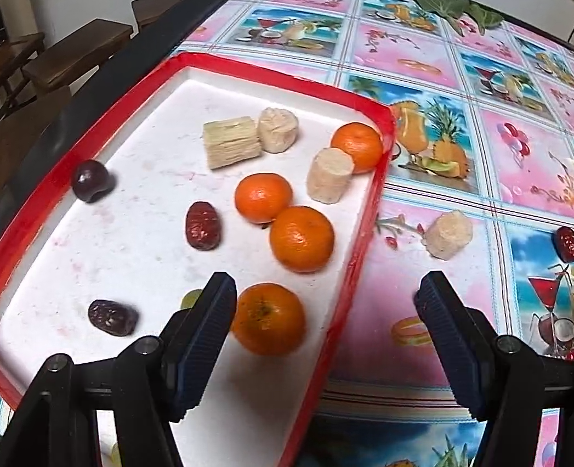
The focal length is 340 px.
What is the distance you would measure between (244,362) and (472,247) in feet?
0.558

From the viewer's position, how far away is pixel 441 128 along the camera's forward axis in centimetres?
27.8

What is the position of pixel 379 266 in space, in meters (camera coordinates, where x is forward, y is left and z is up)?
(0.205, -0.057, -0.021)

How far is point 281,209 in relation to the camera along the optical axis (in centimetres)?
19.4

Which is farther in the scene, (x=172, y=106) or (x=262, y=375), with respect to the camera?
(x=172, y=106)

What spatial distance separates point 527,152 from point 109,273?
1.232 feet

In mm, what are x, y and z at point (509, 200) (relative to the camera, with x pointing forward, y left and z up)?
(238, -185, 23)

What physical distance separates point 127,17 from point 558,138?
175.6 centimetres

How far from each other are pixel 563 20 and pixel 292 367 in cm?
168.5

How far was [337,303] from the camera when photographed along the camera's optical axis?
176 millimetres

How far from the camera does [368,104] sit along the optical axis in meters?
0.248

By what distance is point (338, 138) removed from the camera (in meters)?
0.221

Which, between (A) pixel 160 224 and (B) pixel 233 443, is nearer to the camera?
(B) pixel 233 443

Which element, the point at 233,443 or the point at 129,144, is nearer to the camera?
the point at 233,443

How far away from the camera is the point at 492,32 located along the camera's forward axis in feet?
1.423

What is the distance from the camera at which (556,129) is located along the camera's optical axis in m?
0.297

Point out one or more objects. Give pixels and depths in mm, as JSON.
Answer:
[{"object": "tablecloth", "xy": [526, 137], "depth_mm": 282}, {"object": "dark date", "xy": [113, 316], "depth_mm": 159}, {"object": "dark plum", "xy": [92, 181], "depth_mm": 202}, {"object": "red date", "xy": [203, 226], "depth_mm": 190}]

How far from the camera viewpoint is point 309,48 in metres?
0.335
